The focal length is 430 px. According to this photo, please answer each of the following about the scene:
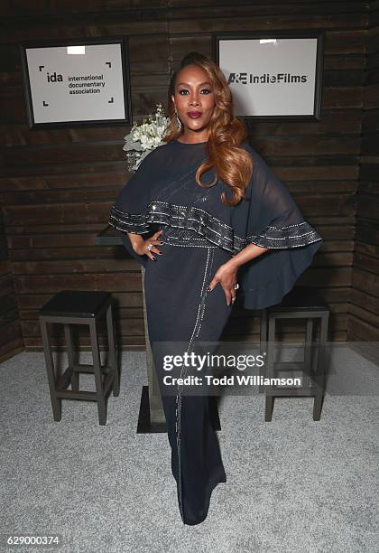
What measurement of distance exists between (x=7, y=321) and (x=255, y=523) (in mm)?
2342

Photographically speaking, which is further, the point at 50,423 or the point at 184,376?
the point at 50,423

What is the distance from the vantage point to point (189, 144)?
164 centimetres

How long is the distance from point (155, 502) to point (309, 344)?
4.26ft

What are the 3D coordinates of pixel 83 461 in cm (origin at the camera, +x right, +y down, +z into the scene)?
(-53, 92, 213)

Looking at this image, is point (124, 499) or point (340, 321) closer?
point (124, 499)

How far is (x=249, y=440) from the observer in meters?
2.27

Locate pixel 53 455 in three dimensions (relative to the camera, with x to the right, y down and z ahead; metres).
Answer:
(-0.70, 0.92, 2.18)

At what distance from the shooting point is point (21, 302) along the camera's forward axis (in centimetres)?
331

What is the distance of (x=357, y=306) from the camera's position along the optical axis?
3.23 m

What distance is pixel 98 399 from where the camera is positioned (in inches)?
93.7

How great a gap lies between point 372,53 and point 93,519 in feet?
10.2

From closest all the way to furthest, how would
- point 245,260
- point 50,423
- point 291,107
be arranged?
point 245,260, point 50,423, point 291,107

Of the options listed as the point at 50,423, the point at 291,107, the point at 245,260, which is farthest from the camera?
the point at 291,107

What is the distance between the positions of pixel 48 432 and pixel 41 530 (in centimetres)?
67

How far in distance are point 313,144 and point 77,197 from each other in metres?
1.72

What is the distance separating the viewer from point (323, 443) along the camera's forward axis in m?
2.24

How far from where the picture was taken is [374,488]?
1931 millimetres

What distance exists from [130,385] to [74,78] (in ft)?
6.81

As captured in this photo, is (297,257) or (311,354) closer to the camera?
(297,257)

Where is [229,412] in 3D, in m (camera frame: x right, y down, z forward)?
(0.24, 0.80, 2.52)

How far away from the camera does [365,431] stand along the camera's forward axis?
2.32 m

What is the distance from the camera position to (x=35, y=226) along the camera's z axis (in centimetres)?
315
